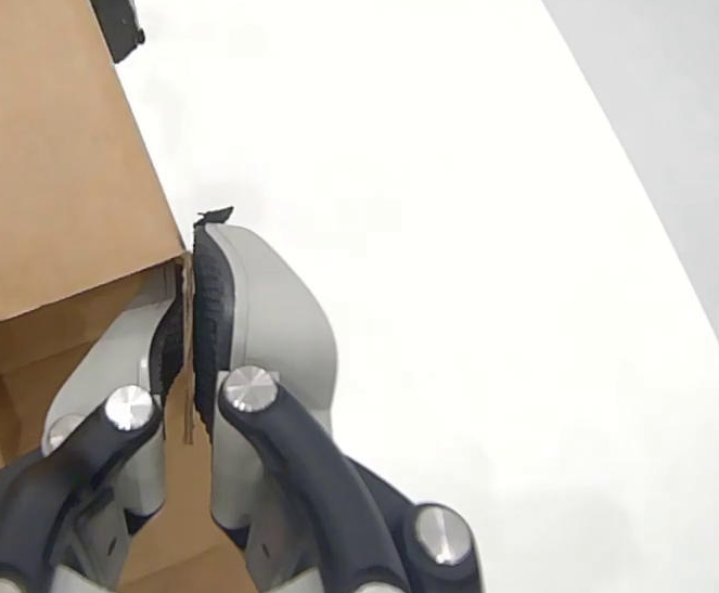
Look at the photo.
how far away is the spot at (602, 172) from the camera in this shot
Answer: 37.8 cm
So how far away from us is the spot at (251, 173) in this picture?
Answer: 36.4 cm
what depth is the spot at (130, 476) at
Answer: 7.6 cm
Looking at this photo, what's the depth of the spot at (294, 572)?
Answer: 7.2 cm
